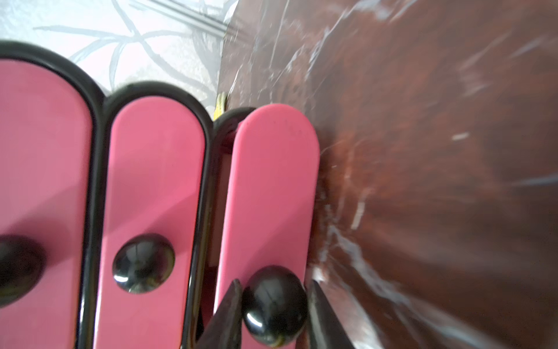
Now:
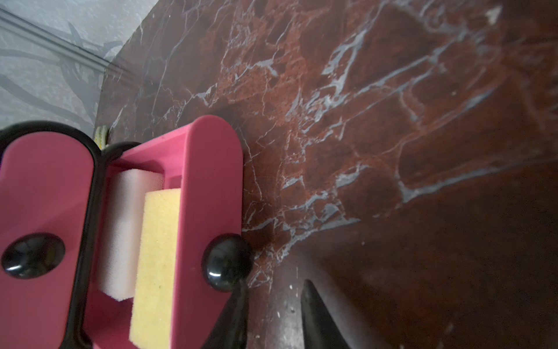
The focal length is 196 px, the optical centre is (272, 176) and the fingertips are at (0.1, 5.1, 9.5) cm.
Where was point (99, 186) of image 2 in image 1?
[210, 171]
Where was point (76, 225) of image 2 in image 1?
[188, 223]
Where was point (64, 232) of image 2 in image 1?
[174, 233]
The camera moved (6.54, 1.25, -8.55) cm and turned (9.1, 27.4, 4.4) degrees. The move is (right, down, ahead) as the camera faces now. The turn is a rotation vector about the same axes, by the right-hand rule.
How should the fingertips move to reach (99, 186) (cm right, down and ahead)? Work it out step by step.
Same point in image 1: (210, 171)
Lens distortion: small
Without the rotation = (210, 171) rotated by (-9.1, -27.4, -4.4) degrees = (75, 218)
Shift in y = 218 - 186 = 32 px
Pixels from centre = 218 - 176 = 42 px
Depth = (focal length * move down - pixels from centre * move ahead) / shift = (196 * 1.25 - 42 * (-8.55)) / 32 = (245 - (-359.1)) / 32 = 604.1 / 32 = 18.9 cm
Right of the camera = (x - centre x) * depth / focal length = (99 - 272) * 18.9 / 196 = -16.7 cm
Down from the camera = (y - centre y) * depth / focal length = (186 - 176) * 18.9 / 196 = 1.0 cm
Offset = (right, down, depth) - fingertips = (-16.7, 1.0, 18.9) - (0.1, 5.1, 9.5) = (-16.8, -4.1, 9.4) cm
Would the fingertips close on that exact spot? no
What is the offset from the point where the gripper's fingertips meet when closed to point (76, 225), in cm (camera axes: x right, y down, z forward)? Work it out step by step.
Same point in image 1: (188, 223)
Lens distortion: small
Without the rotation = (188, 223) rotated by (-9.1, -27.4, -4.4) degrees = (27, 304)
Shift in y = 304 - 225 = 79 px
Pixels from centre = 304 - 176 = 128 px
Depth = (focal length * move down - pixels from centre * move ahead) / shift = (196 * 1.25 - 128 * (-8.55)) / 79 = (245 - (-1094.4)) / 79 = 1339.4 / 79 = 17.0 cm
Right of the camera: about -17.1 cm
Down from the camera: about 4.0 cm
Offset = (right, down, depth) - fingertips = (-17.1, 4.0, 17.0) - (0.1, 5.1, 9.5) = (-17.2, -1.1, 7.5) cm
Would the fingertips close on that exact spot? no
